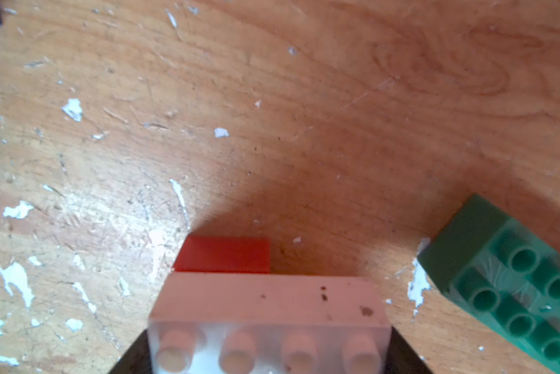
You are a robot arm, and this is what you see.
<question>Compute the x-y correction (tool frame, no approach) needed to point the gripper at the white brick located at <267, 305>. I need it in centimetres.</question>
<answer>0.1 cm to the left, 1.9 cm up.</answer>
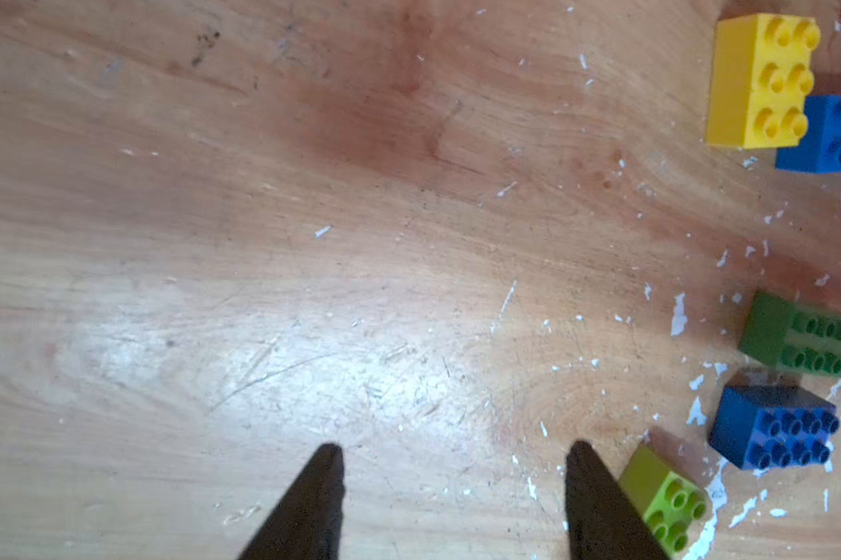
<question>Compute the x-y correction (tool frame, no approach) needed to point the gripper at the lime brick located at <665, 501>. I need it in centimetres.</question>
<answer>9.6 cm to the right, 11.1 cm down.</answer>
